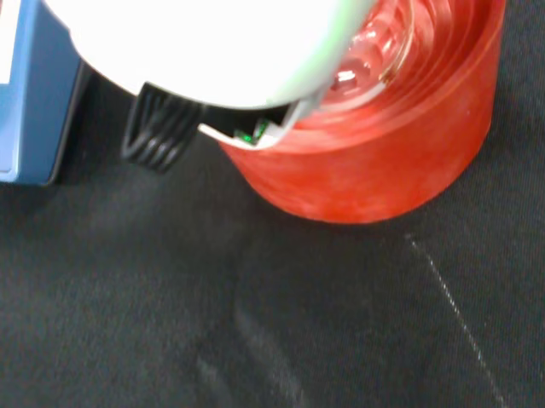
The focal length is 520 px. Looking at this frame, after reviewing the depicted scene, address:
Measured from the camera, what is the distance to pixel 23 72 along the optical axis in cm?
18.5

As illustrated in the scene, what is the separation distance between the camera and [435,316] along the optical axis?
14.9 centimetres

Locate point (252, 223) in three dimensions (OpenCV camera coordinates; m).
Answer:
(-0.007, 0.007, 0.178)

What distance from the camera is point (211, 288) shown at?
17.3cm

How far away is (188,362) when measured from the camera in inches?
6.49

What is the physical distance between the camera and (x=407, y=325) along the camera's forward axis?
0.150 meters

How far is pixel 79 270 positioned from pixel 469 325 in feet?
0.437

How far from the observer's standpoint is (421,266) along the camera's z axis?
0.155 m

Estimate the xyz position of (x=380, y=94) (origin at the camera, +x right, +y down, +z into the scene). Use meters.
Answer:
(0.029, -0.029, 0.140)

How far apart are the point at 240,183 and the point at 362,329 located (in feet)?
0.219

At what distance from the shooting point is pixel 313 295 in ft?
0.530

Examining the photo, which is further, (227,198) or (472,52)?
(227,198)

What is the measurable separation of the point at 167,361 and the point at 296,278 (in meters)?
0.049

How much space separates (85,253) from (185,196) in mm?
43

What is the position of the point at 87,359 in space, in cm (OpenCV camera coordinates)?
(-6.2, 5.2, 17.6)

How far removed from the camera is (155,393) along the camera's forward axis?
164 mm

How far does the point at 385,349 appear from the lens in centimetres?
14.9

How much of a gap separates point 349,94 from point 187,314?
0.286ft

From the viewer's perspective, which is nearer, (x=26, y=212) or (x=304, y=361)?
(x=304, y=361)

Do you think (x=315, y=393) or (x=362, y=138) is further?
(x=315, y=393)

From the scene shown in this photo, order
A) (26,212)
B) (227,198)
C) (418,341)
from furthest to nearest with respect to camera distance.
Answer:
(26,212), (227,198), (418,341)

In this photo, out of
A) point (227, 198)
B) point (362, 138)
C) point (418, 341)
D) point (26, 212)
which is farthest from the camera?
point (26, 212)

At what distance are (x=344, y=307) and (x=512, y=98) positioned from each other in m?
0.086
